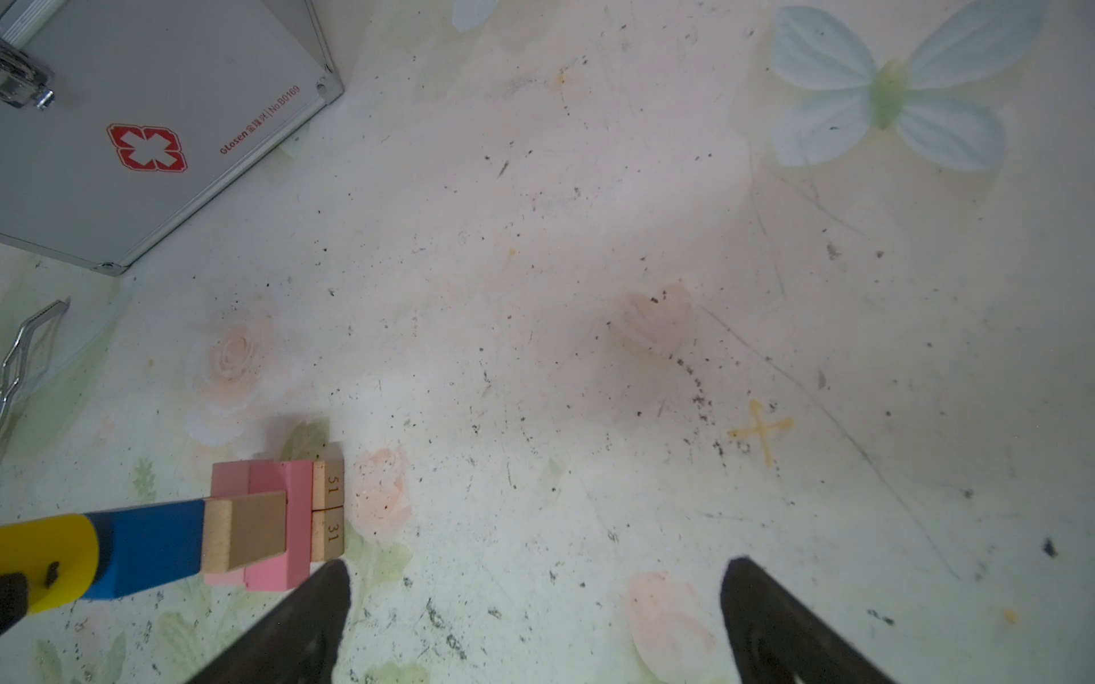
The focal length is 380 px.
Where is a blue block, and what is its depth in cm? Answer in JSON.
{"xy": [150, 537], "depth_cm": 15.6}
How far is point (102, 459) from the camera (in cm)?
29.3
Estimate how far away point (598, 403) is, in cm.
19.0
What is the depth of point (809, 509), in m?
0.158
